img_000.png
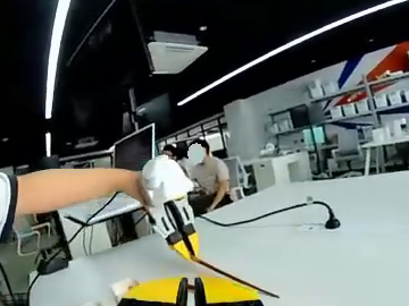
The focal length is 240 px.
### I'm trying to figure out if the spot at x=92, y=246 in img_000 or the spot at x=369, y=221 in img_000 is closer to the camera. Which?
The spot at x=369, y=221 in img_000

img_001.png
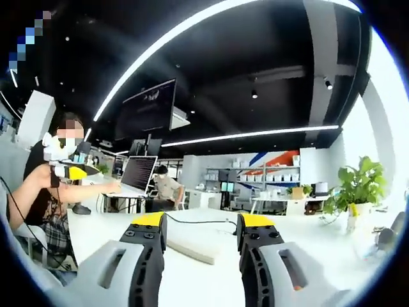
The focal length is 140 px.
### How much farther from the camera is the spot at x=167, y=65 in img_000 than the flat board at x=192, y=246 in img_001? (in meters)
3.06 metres

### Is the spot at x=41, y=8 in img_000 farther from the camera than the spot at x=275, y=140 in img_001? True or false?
False

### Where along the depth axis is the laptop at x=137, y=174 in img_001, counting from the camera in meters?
0.80 metres

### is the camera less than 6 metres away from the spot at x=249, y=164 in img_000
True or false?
True

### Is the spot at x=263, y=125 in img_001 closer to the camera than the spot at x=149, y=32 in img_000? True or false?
False

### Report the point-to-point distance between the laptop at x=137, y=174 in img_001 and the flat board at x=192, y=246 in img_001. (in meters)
0.60 metres

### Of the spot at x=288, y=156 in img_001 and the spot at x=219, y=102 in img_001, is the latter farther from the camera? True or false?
False

